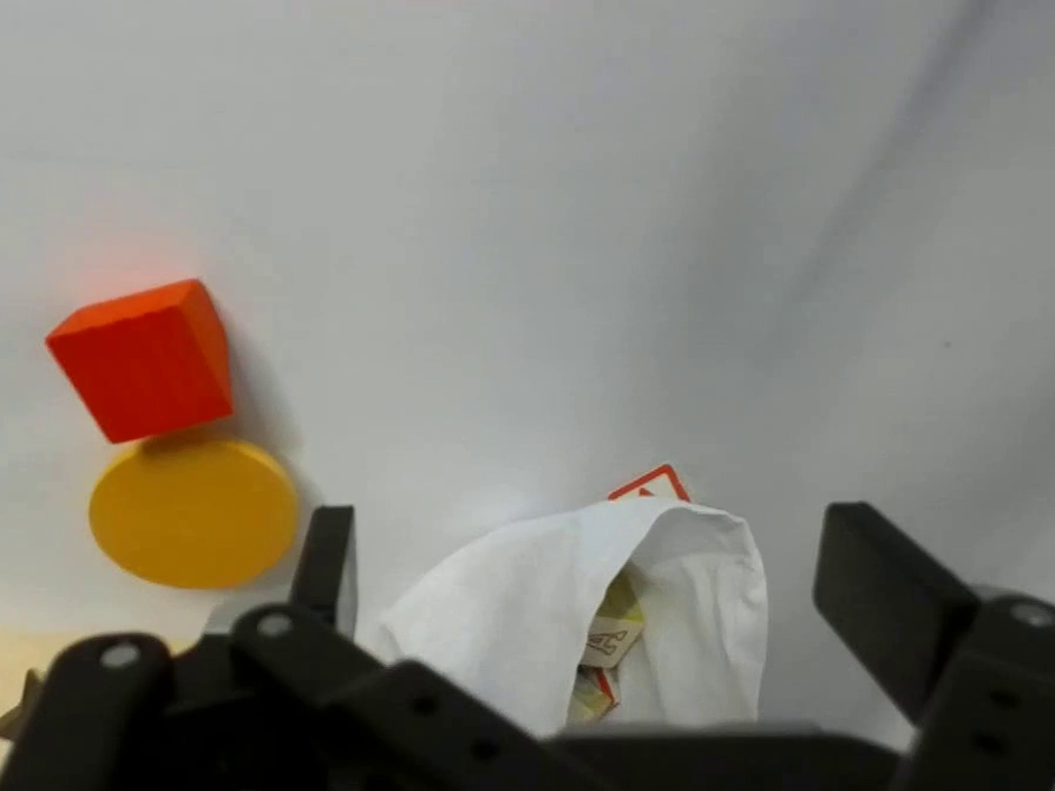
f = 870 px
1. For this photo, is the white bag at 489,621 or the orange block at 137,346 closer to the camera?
the orange block
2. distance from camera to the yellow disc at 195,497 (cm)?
~29.8 centimeters
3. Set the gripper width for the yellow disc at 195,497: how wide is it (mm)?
~70 millimeters
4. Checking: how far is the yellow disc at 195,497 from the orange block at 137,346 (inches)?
~2.7 inches
